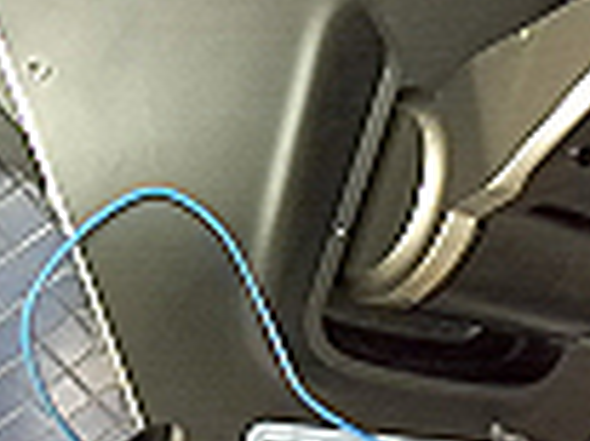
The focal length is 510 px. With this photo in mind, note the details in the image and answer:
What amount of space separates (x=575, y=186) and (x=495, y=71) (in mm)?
63

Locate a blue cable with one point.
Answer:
[157,197]

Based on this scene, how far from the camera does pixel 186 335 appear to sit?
301 millimetres

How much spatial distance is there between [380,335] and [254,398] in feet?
0.373

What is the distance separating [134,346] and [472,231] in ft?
0.635

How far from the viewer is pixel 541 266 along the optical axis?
0.921 ft

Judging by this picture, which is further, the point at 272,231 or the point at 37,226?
the point at 37,226

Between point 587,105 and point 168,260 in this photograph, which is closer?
point 587,105

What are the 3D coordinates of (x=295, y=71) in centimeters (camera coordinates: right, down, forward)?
(-0.1, -9.0, 31.8)

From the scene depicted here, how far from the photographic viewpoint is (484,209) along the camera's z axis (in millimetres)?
252

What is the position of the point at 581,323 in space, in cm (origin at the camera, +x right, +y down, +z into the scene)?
(16.5, 6.0, 31.2)

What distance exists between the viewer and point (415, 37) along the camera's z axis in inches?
15.35

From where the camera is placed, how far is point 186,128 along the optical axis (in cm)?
29.6

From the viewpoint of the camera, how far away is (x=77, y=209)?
0.273 meters

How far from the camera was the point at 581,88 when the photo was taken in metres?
0.212

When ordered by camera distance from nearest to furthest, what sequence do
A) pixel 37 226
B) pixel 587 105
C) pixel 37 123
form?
pixel 587 105 → pixel 37 123 → pixel 37 226

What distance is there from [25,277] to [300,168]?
16.90 inches

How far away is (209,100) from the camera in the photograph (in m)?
0.300
